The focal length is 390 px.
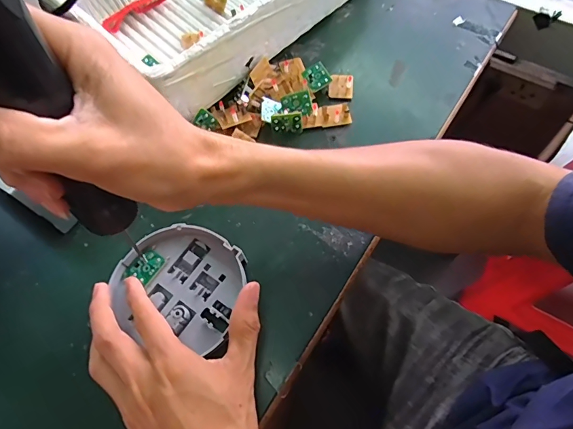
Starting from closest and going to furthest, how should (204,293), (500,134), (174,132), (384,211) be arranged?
(174,132)
(384,211)
(204,293)
(500,134)

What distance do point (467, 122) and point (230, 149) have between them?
725 millimetres

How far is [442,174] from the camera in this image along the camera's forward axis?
0.246 meters

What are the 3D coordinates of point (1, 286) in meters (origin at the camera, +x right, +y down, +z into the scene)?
(-0.243, 0.061, 0.334)

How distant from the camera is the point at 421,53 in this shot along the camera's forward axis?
428mm

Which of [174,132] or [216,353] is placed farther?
[216,353]

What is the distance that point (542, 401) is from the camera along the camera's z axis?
1.200ft

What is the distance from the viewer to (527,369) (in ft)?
1.442

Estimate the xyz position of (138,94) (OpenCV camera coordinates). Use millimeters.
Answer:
(-68, -55, 180)

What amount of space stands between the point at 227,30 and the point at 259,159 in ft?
0.592

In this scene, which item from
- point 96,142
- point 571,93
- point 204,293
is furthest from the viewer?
point 571,93

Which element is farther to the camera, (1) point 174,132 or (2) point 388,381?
(2) point 388,381

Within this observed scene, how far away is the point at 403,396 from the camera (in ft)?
1.515

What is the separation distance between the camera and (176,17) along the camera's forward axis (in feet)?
1.391

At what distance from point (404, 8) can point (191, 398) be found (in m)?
0.451

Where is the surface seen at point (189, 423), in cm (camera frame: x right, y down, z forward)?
(-5.8, 12.5, 23.3)

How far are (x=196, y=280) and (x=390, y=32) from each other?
0.339m

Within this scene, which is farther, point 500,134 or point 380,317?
point 500,134

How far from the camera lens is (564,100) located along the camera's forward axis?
0.709m

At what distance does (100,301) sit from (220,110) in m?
0.209

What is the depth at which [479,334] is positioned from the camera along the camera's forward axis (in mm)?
489

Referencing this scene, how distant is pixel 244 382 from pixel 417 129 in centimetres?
27.8

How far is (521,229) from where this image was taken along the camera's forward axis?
0.860ft
